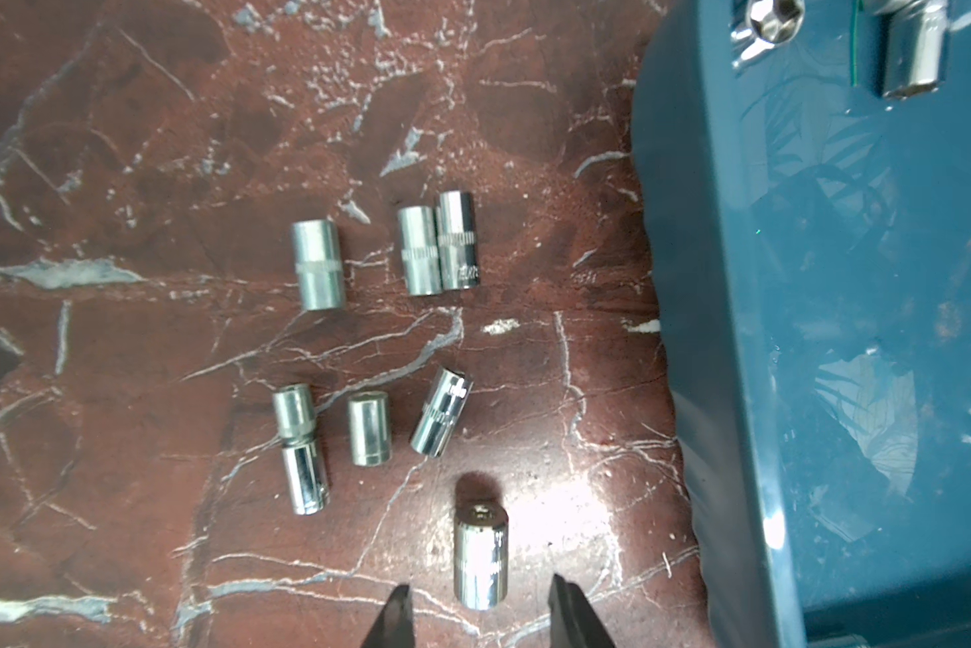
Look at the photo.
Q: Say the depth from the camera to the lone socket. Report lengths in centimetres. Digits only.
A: 13.5
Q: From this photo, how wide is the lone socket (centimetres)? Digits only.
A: 1.7
